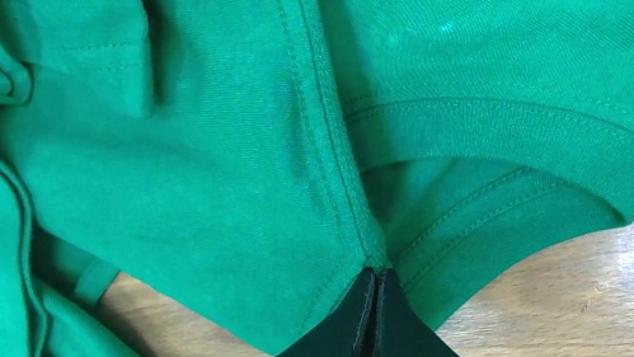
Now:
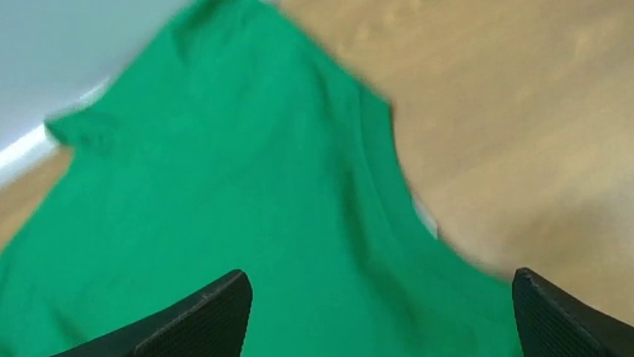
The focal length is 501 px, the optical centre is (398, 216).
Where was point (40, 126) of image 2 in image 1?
out of view
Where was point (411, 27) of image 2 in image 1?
out of view
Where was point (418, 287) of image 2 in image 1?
out of view
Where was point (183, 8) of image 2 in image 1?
out of view
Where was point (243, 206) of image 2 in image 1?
out of view
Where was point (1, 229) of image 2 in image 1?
out of view
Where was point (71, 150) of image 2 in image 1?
out of view
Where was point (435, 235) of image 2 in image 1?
out of view
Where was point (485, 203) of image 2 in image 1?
out of view
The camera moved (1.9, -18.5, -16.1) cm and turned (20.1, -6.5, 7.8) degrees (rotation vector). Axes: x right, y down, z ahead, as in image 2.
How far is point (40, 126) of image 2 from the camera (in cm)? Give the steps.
Match in image 1: out of view, so can't triangulate
Depth: about 45.8 cm
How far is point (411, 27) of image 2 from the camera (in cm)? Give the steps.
Match in image 1: out of view, so can't triangulate
Depth: about 33.1 cm
